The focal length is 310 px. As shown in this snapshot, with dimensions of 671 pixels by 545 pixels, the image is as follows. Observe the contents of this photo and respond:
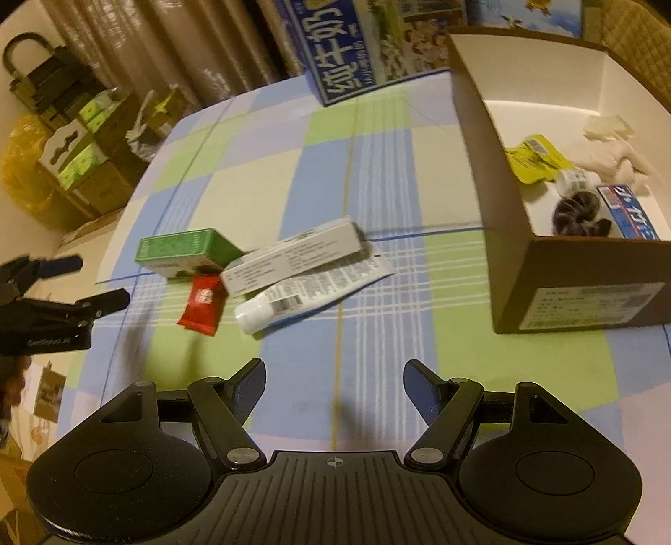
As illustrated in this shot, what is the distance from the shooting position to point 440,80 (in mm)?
406

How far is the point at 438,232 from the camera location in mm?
274

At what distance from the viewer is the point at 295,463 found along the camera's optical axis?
0.056 m

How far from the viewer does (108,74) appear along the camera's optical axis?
3.713 ft

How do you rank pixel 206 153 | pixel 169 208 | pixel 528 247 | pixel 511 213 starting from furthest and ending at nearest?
pixel 206 153 → pixel 169 208 → pixel 511 213 → pixel 528 247

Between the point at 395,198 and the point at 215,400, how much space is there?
27.6cm

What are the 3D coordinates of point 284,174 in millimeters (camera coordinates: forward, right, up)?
(377, -64, 147)

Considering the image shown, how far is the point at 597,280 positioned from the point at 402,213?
0.646ft

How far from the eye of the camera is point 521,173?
243 millimetres

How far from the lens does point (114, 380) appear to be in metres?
0.299

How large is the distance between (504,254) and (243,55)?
61.57 inches

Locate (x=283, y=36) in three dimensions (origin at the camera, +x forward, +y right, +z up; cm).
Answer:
(107.1, -23.4, 115.3)

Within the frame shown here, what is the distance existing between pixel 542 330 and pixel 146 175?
67.6 centimetres

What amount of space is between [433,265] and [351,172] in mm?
157

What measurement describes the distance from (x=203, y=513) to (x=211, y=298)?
10.68 inches

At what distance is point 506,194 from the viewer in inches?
6.07

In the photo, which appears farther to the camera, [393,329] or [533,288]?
[393,329]

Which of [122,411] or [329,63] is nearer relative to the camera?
[122,411]

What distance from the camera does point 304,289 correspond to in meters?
0.269

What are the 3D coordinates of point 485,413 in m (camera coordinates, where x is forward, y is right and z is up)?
(0.080, 0.045, -0.037)

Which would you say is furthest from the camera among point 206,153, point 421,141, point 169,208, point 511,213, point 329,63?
point 206,153

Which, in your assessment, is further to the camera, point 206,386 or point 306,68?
point 306,68

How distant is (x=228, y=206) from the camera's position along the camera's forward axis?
37.8cm
